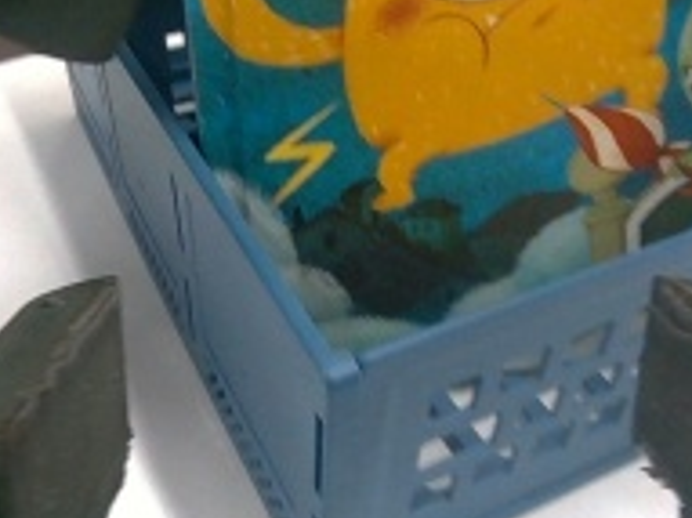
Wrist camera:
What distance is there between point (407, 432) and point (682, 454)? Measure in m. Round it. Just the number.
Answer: 0.08
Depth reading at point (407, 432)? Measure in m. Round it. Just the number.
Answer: 0.16
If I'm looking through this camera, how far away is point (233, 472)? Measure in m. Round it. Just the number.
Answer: 0.22
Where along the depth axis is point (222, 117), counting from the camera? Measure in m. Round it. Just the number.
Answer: 0.18
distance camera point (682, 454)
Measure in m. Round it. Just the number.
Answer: 0.08
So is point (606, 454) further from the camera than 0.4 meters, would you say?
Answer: No
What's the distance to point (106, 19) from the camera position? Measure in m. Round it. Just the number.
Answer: 0.12
